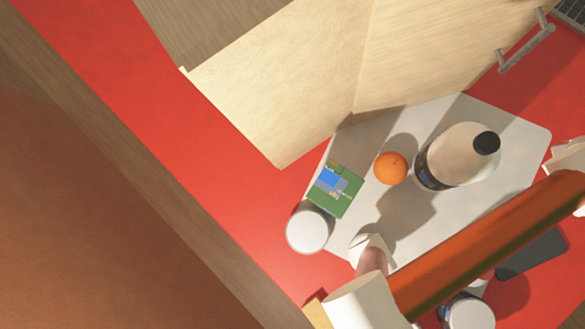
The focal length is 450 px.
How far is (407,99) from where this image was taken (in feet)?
2.68

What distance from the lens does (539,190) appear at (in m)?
0.44

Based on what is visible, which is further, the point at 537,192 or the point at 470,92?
the point at 470,92

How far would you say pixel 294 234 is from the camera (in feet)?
2.80

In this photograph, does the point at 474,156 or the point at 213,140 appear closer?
the point at 474,156

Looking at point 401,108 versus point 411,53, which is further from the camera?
point 401,108

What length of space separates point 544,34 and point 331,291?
0.57m

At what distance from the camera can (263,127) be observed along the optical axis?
1.800 feet

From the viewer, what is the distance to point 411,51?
0.55 m

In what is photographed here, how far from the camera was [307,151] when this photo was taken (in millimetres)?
898

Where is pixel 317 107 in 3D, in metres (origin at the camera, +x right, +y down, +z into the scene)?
(0.035, -0.079, 0.626)

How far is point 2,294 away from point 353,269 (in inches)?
22.92

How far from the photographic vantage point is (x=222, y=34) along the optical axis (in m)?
0.31

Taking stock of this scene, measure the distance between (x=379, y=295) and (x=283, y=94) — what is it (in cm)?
23.0

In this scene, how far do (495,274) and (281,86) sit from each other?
2.029ft

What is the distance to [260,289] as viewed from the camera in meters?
1.59

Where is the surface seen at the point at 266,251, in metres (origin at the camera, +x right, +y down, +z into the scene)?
(-0.050, 0.171, 0.890)
